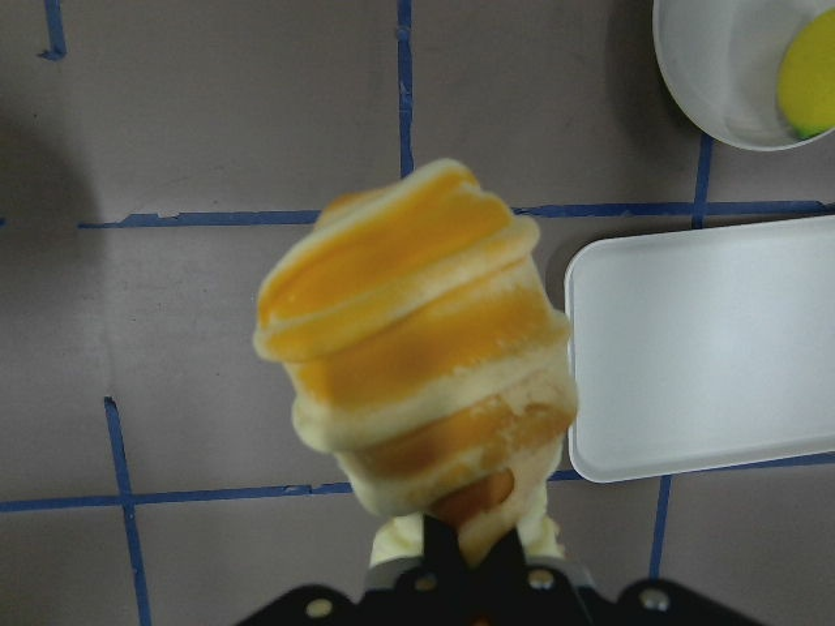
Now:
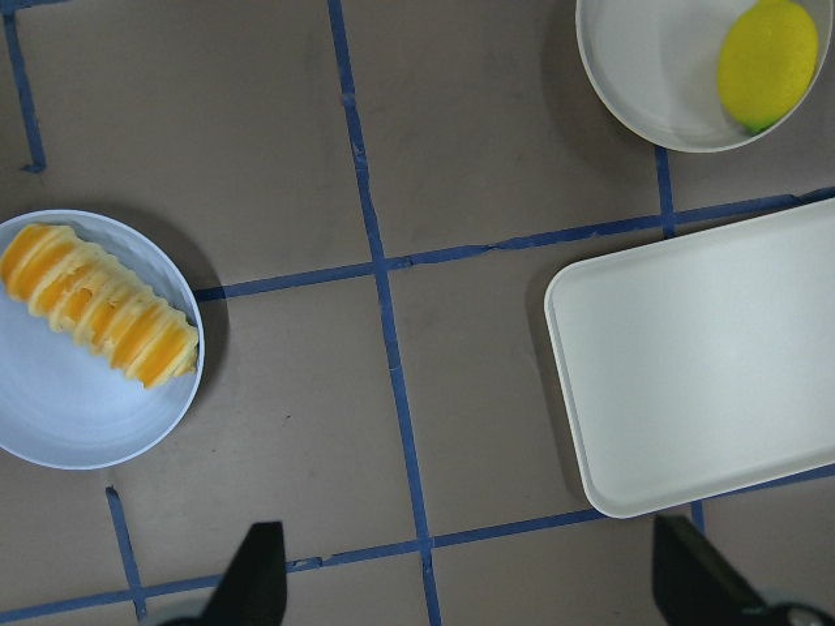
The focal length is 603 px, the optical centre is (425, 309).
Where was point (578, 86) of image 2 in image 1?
[641, 58]
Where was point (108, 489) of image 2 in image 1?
[107, 399]
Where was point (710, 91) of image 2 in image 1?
[769, 86]
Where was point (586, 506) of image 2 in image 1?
[568, 467]
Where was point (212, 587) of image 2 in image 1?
[201, 501]
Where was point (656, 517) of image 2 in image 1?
[629, 484]
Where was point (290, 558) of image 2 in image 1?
[281, 483]
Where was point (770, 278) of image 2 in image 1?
[781, 280]
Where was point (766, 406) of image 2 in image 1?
[749, 397]
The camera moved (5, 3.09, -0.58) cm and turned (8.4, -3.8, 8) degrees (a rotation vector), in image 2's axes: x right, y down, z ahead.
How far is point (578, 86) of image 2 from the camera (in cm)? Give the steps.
In image 1: (641, 58)
Lens distortion: small
Corrected for the turn = (641, 58) rotated by (-8.4, 3.8, -8) degrees = (644, 123)
Parallax in x = 644 − 578 = 66 px
Pixels from centre = 644 − 425 = 219 px
Depth = (focal length × move right − pixels from centre × move ahead) ÷ parallax = (603 × 5 − 219 × (-0.58)) ÷ 66 = (3015 − (-127.02)) ÷ 66 = 3142.02 ÷ 66 = 47.6 cm
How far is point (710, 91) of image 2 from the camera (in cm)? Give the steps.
In image 1: (769, 86)
Lens distortion: small
Corrected for the turn = (769, 86) rotated by (-8.4, 3.8, -8) degrees = (777, 128)
Parallax in x = 777 − 710 = 67 px
Pixels from centre = 777 − 425 = 352 px
Depth = (focal length × move right − pixels from centre × move ahead) ÷ parallax = (603 × 5 − 352 × (-0.58)) ÷ 67 = (3015 − (-204.16)) ÷ 67 = 3219.16 ÷ 67 = 48.0 cm
